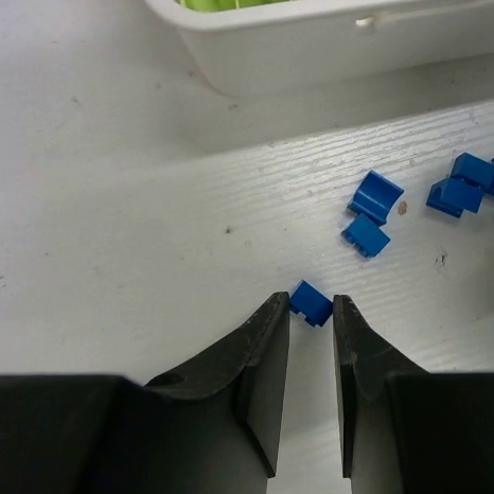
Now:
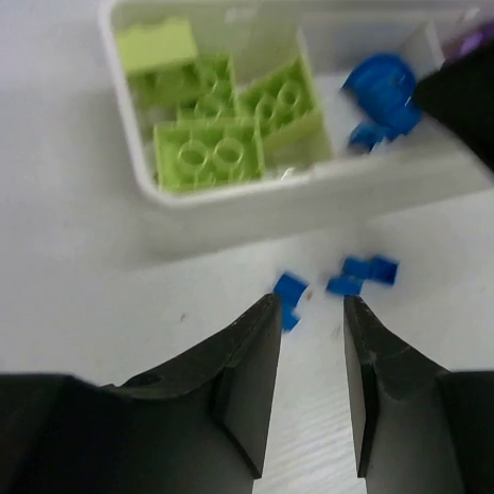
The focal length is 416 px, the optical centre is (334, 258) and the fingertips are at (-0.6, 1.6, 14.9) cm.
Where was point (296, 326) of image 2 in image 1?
[383, 251]
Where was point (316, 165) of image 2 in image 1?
out of view
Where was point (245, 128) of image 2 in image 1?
out of view
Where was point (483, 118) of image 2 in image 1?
out of view
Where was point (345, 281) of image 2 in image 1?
[455, 191]
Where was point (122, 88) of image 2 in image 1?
out of view
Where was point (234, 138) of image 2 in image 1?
out of view
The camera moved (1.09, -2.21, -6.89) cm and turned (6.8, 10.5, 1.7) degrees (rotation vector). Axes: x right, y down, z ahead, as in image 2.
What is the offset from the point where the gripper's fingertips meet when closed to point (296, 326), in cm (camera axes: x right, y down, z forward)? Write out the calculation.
Match in image 1: (383, 251)
Lens distortion: small
Without the rotation = (383, 251) rotated by (-6.8, -10.5, -1.7) degrees = (307, 300)
Parallax in y = 300 − 326 = -26 px
Pixels from centre = 300 − 258 = 42 px
Depth = (focal length × move down − pixels from centre × move ahead) ÷ parallax = (416 × (-2.21) − 42 × (-6.89)) ÷ (-26) = (-919.36 − (-289.38)) ÷ (-26) = -629.98 ÷ (-26) = 24.2 cm
Right of the camera = (x − centre x) × depth ÷ focal length = (296 − 334) × 24.2 ÷ 416 = -2.2 cm
Down from the camera = (y − centre y) × depth ÷ focal length = (326 − 258) × 24.2 ÷ 416 = 4.0 cm
From the fingertips = (right, down, depth) − fingertips = (-2.2, 4.0, 24.2) − (-0.6, 1.6, 14.9) = (-1.6, 2.4, 9.3) cm
Between the fingers? no
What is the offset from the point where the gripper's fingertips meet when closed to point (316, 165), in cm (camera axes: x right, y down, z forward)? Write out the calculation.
Match in image 1: out of view, so can't triangulate
Depth ≈ 18.9 cm
Right of the camera = (x − centre x) × depth ÷ focal length = (316 − 334) × 18.9 ÷ 416 = -0.8 cm
Down from the camera = (y − centre y) × depth ÷ focal length = (165 − 258) × 18.9 ÷ 416 = -4.2 cm
From the fingertips = (right, down, depth) − fingertips = (-0.8, -4.2, 18.9) − (-0.6, 1.6, 14.9) = (-0.2, -5.8, 4.0) cm
Between the fingers? no
